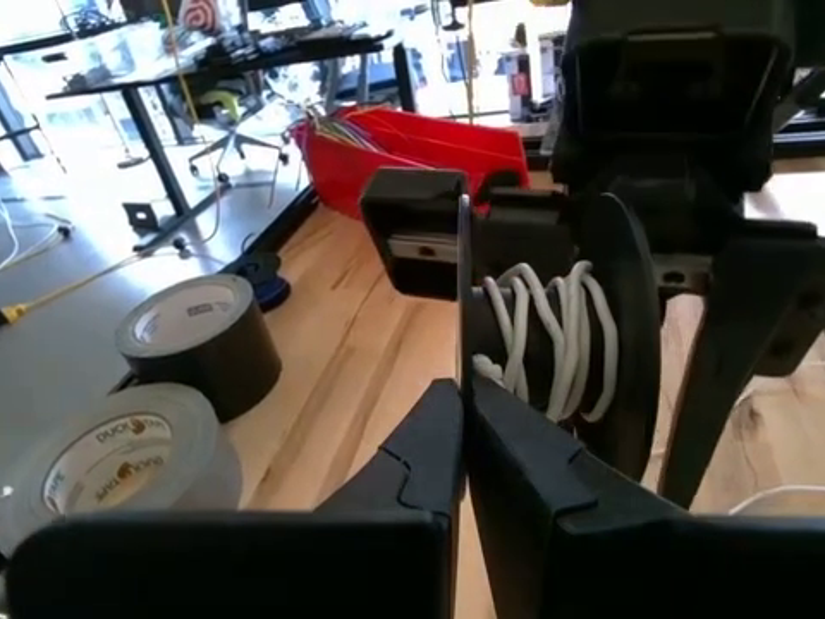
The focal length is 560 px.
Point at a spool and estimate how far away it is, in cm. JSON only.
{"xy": [141, 456], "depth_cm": 38.0}
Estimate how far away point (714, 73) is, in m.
0.138
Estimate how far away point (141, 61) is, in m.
2.357
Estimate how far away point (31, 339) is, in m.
2.255
